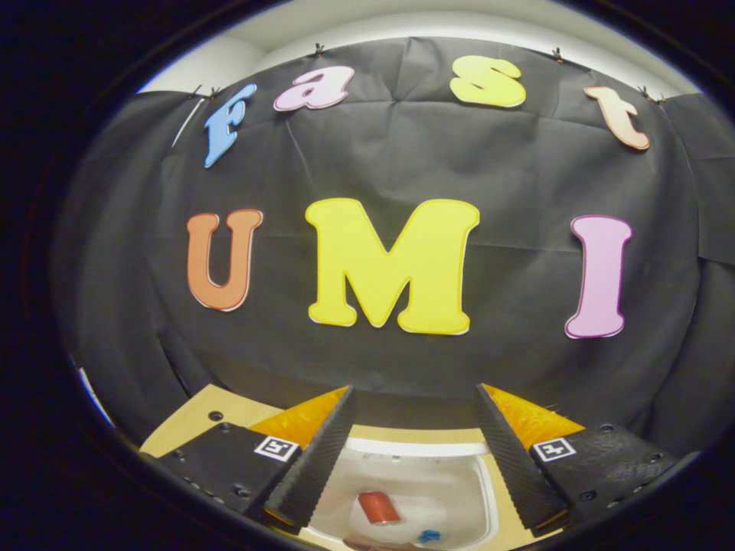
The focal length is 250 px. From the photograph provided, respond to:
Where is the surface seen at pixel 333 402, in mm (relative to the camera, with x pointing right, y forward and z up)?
(-25, 129, -85)

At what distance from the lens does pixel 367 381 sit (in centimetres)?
53.2

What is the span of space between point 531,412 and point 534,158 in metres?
0.545

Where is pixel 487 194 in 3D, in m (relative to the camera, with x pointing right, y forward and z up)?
(0.231, 0.424, 0.188)

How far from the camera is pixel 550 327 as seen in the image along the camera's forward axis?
1.297ft

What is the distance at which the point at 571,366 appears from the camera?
0.391 m

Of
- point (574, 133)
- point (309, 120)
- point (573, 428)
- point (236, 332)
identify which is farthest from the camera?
point (236, 332)

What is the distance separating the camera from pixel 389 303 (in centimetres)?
49.8

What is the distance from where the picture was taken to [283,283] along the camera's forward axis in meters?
0.553

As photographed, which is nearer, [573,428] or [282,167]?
[573,428]

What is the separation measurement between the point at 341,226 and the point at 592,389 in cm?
81.4

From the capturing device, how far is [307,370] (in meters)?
0.565

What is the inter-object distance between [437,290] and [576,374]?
44.9 centimetres

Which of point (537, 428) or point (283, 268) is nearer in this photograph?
point (537, 428)

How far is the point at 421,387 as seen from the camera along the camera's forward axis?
50.2cm

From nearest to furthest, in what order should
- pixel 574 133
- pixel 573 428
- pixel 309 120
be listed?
1. pixel 573 428
2. pixel 574 133
3. pixel 309 120

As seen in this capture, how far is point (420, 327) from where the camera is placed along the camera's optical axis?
490 mm

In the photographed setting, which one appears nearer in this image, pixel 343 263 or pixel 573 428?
pixel 573 428

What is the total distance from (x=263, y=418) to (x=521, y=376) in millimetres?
744

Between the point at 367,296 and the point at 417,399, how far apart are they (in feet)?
1.010

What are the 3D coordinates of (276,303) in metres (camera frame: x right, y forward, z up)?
(-0.223, 0.563, -0.073)

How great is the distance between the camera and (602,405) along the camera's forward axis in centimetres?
36.2

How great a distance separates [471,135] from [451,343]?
1.706ft
